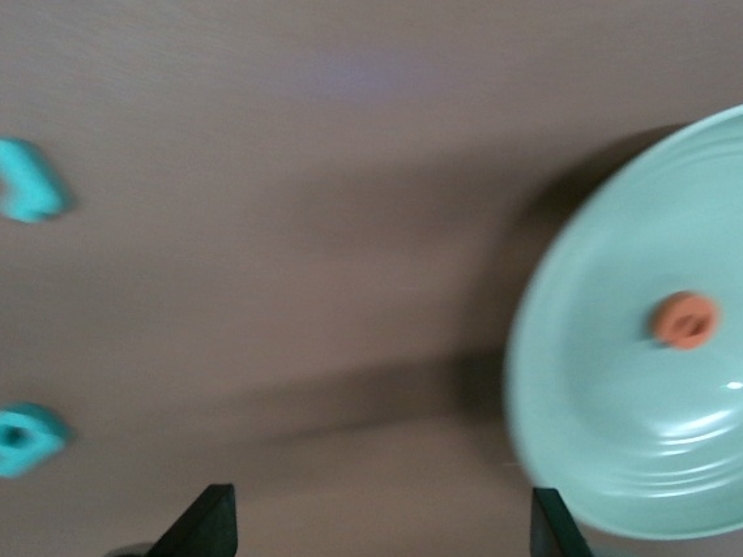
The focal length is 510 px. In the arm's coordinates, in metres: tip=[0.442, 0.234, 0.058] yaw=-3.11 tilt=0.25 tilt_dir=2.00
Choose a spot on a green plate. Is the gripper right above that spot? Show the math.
Green plate: at (731, 444)
Spot straight below the gripper: (380, 399)
Gap right in the image ≈ 0.172 m
Gap up in the image ≈ -0.034 m
Image right, in the arm's axes = (cos(yaw), sin(yaw)) = (cos(-3.11), sin(-3.11)) = (-1.000, -0.032)
Image up, in the arm's axes = (-sin(yaw), cos(yaw)) = (0.032, -1.000)
Move = gap right * image right + gap up * image up = 0.172 * (-1.000, -0.032) + (-0.034) * (0.032, -1.000) = (-0.173, 0.028) m
New position = tip + move = (0.442, 0.234) + (-0.173, 0.028) = (0.269, 0.262) m
Length of the move = sqrt((-0.173)^2 + 0.028^2) = 0.175 m
Lined up (within 0.02 m)? 0.175 >= 0.02, so no
